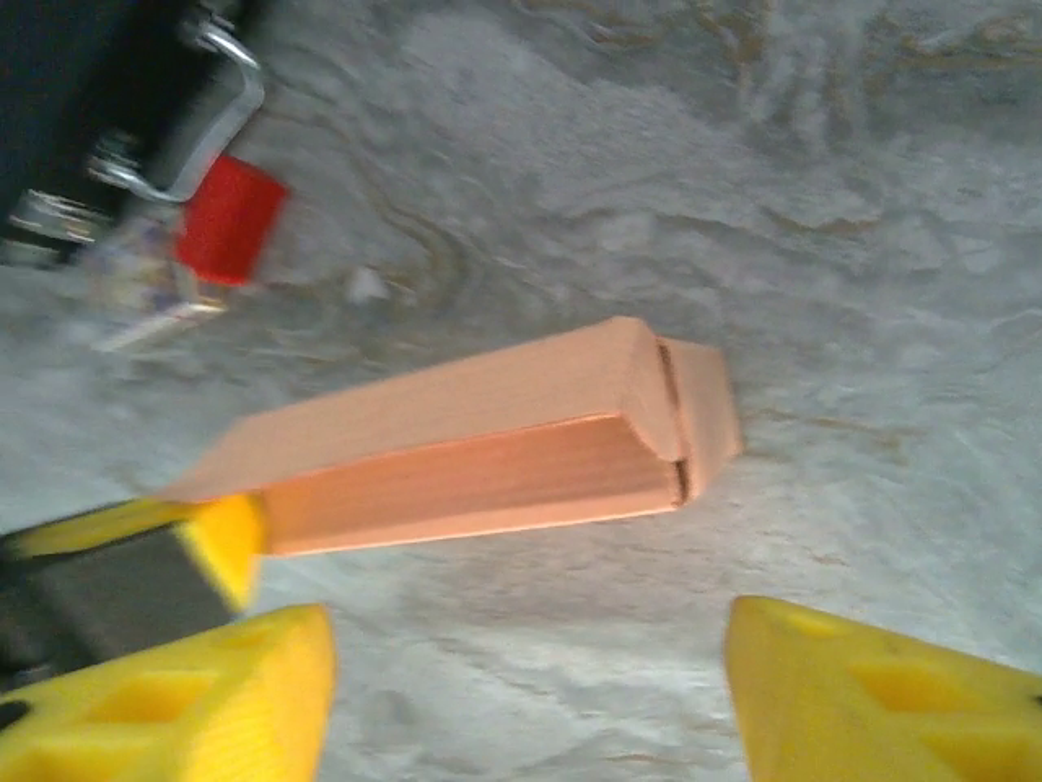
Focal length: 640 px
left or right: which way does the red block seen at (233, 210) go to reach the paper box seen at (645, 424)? right
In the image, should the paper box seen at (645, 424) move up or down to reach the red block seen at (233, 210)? up
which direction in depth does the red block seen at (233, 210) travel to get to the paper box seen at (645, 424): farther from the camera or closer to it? closer
